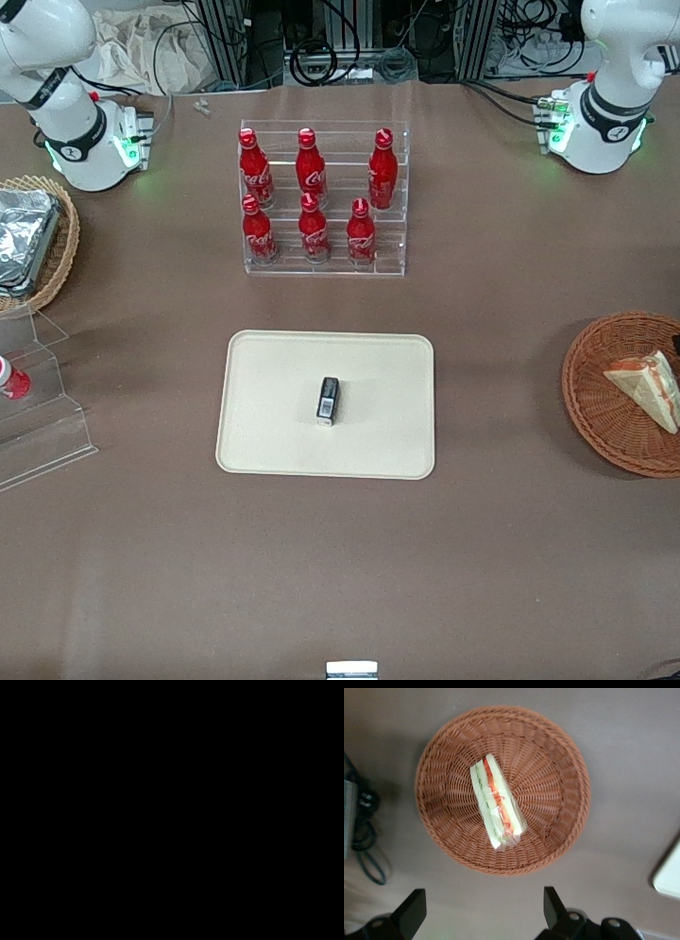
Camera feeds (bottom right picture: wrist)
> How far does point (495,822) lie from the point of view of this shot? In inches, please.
11.2
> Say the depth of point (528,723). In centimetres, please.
30.7
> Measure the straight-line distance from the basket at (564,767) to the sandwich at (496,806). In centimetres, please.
13.7
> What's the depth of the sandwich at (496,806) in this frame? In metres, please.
0.291
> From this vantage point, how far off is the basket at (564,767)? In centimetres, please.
33.8
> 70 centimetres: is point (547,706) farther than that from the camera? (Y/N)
N
